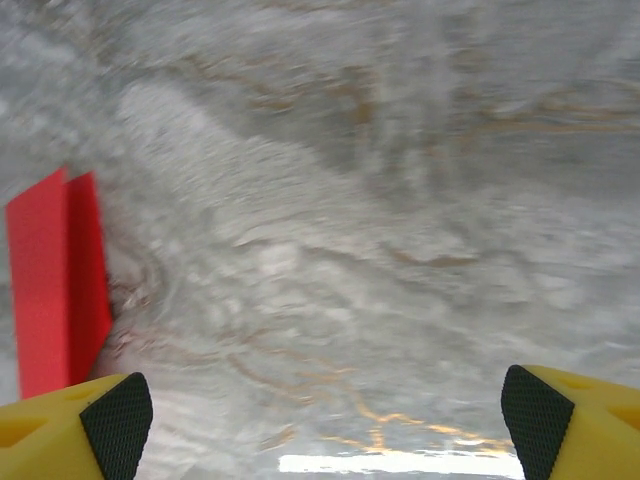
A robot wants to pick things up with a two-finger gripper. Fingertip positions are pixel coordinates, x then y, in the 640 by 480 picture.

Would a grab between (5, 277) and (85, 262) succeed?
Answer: Yes

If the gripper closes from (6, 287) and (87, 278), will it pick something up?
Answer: Yes

